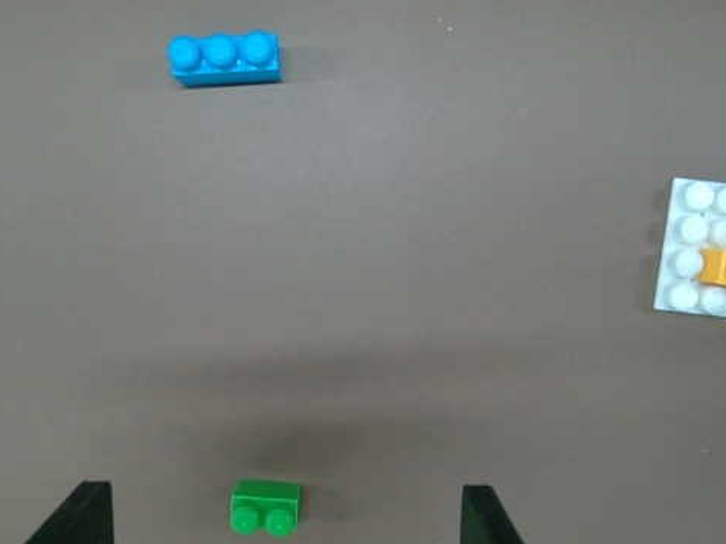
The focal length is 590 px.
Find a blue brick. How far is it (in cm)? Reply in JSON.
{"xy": [221, 60], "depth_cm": 50.5}
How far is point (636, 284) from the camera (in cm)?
57.2
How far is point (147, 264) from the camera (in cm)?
57.2
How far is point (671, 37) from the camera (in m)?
0.549
